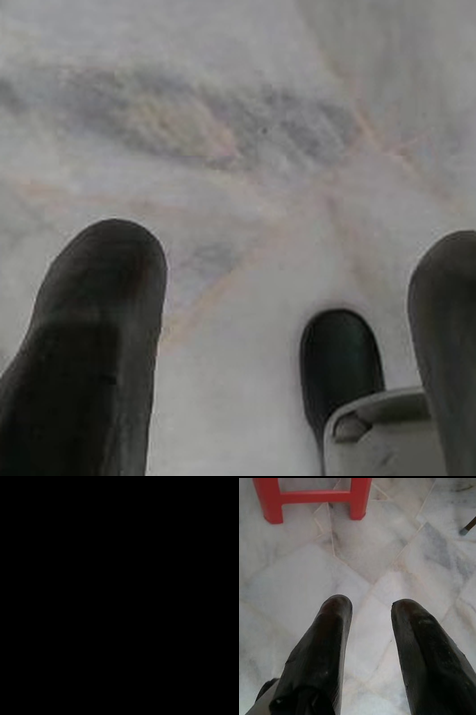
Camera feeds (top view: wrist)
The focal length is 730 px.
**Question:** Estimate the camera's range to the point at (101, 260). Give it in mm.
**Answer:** 92 millimetres

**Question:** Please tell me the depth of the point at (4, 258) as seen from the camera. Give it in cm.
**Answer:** 66 centimetres

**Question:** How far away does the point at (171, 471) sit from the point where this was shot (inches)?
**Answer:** 26 inches

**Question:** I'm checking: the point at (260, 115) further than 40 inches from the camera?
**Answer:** No

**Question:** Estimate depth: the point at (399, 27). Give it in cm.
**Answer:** 66 centimetres

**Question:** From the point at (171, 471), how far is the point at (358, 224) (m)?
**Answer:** 0.28 metres

